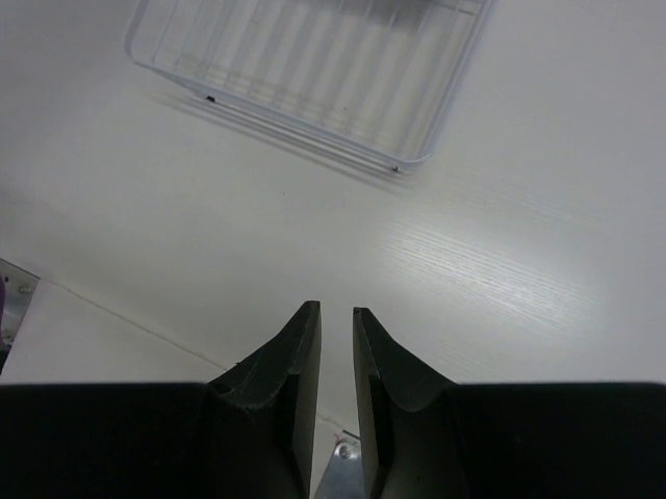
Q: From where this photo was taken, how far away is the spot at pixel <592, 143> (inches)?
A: Approx. 16.5 in.
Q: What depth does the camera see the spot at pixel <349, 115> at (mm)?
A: Approx. 457 mm.
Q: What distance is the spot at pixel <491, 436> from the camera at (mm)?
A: Approx. 31 mm.
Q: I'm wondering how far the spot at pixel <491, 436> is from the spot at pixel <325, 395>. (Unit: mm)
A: Approx. 439 mm.
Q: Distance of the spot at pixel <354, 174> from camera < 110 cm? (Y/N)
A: Y.
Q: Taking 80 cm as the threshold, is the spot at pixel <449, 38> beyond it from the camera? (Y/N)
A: N.
